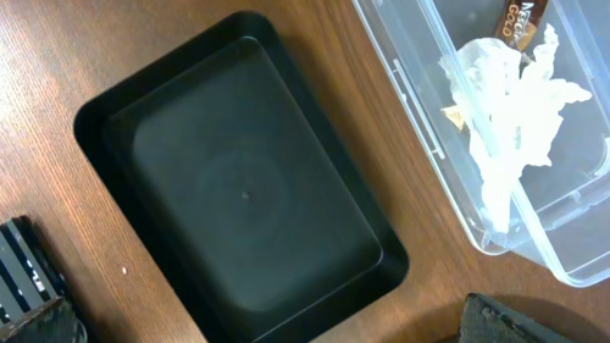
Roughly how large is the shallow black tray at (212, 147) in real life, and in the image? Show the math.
True size: about 28.0 cm
Edge pixels: (160, 59), (325, 329)
Size in pixels = sqrt((325 - 160)^2 + (329 - 59)^2) = 316 px
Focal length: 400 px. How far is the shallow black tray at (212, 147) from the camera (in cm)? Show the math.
Depth = focal length * true size / size in pixels = 400 * 28.0 / 316 = 35.4 cm
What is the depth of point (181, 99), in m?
0.360
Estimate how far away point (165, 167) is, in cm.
36.3
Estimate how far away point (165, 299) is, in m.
0.372
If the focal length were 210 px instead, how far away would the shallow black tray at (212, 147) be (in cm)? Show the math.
Depth = focal length * true size / size in pixels = 210 * 28.0 / 316 = 18.6 cm
